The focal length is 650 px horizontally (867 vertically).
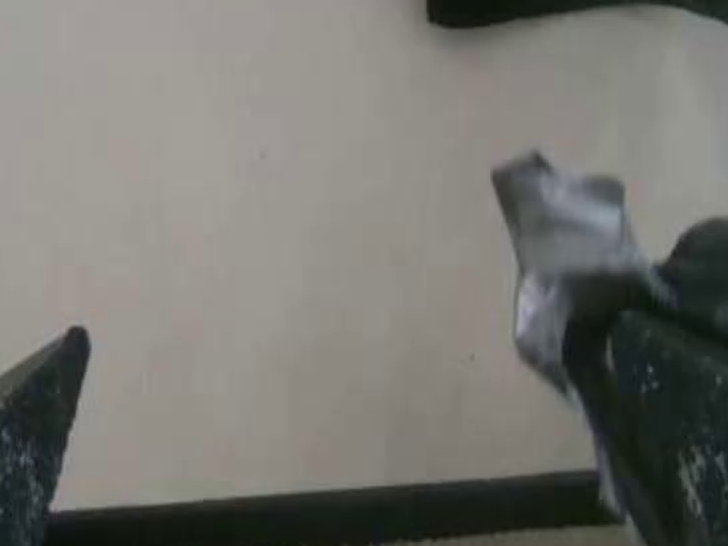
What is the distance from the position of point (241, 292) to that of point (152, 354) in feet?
0.308

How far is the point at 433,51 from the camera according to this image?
505 mm

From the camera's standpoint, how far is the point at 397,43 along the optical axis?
1.633 feet

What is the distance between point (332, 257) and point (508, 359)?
0.188 m

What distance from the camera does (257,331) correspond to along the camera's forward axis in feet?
1.888

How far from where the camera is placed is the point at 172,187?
0.513 m

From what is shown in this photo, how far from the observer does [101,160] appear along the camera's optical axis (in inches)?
19.49

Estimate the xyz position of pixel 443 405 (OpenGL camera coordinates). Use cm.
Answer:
(7.4, -9.7, -63.6)

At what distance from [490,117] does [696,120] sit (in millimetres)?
172

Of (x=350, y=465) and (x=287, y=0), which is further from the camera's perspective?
(x=350, y=465)

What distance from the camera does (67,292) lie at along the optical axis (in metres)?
0.534

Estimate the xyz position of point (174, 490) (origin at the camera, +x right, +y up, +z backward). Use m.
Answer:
(-0.190, -0.165, -0.633)

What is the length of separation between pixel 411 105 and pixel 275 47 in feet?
0.368

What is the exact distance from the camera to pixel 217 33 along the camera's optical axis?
1.549 ft

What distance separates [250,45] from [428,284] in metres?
0.221

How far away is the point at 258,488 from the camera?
0.644m

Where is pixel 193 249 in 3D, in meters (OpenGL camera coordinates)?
(-0.144, 0.015, -0.536)

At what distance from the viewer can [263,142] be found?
0.510 metres

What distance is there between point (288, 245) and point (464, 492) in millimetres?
281
